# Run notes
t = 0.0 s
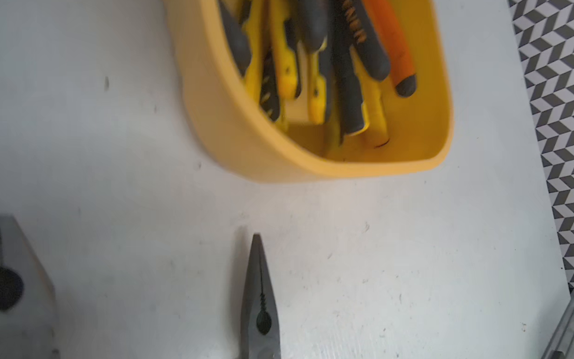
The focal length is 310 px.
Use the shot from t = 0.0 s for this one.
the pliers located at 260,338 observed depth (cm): 16.1
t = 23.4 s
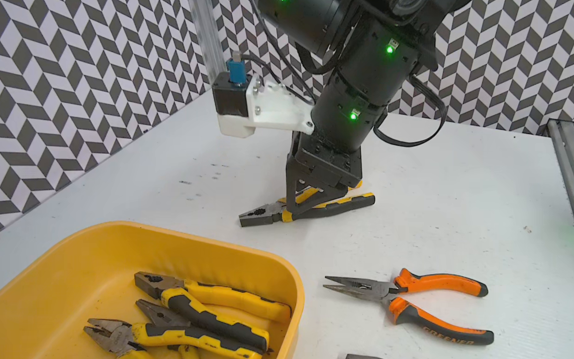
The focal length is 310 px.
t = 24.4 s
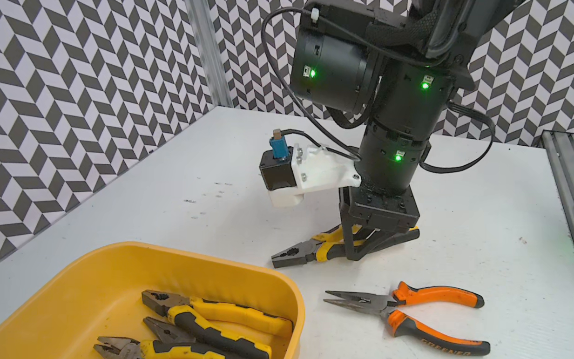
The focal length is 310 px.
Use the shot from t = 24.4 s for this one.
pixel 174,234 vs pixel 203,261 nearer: pixel 203,261
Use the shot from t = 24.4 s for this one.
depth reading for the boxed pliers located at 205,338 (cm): 30.0
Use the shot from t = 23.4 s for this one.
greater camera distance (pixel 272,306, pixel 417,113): pixel 417,113
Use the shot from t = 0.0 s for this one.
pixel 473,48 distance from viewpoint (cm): 44.9
